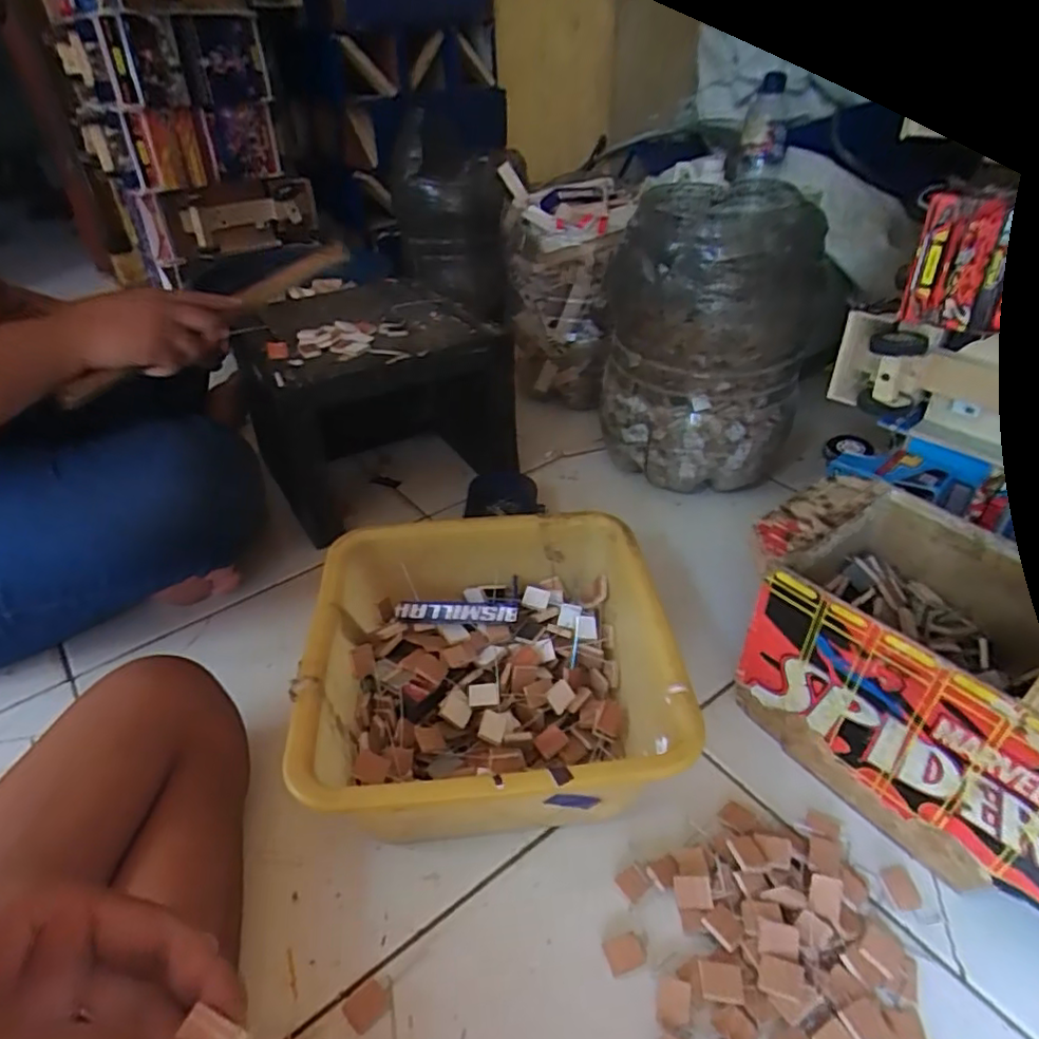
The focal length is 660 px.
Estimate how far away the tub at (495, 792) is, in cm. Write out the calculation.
Opposite edges: (288, 726), (704, 723)
Real size ~ 33.5 cm
Size in pixels = sqrt((704 - 288)**2 + (726 - 723)**2) = 416 px
Depth = focal length * real size / size in pixels = 660 * 33.5 / 416 = 53.1 cm
